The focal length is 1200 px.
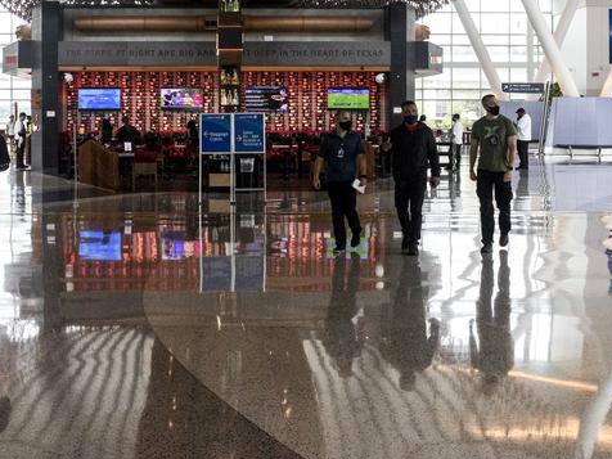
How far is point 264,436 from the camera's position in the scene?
17.1 ft

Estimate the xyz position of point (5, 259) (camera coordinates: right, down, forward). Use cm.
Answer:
(-304, 30, 1203)

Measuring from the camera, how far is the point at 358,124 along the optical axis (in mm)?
38205

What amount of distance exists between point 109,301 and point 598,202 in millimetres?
13567

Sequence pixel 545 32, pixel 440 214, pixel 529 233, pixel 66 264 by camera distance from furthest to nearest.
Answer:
pixel 545 32 → pixel 440 214 → pixel 529 233 → pixel 66 264

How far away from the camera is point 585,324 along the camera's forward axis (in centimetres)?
815

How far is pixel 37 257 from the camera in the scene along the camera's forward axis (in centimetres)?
1215

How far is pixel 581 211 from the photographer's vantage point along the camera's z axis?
61.6ft

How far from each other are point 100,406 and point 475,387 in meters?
1.91

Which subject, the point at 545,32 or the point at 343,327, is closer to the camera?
the point at 343,327

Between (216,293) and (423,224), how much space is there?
747cm

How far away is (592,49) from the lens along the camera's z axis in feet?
201

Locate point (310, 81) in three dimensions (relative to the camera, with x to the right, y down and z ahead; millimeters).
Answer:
(142, -4752, 38581)

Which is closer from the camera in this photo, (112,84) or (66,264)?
(66,264)

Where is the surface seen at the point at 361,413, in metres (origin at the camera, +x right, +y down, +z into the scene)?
(0.26, 0.86, 5.63)

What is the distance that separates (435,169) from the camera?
13.8 metres

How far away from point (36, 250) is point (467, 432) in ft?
27.8

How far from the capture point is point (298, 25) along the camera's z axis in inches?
1483

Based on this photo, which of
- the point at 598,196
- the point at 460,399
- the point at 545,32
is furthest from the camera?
the point at 545,32

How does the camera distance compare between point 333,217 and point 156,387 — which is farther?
point 333,217

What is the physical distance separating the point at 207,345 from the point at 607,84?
3995cm

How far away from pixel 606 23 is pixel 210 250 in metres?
51.3

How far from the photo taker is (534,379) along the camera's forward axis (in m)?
6.40
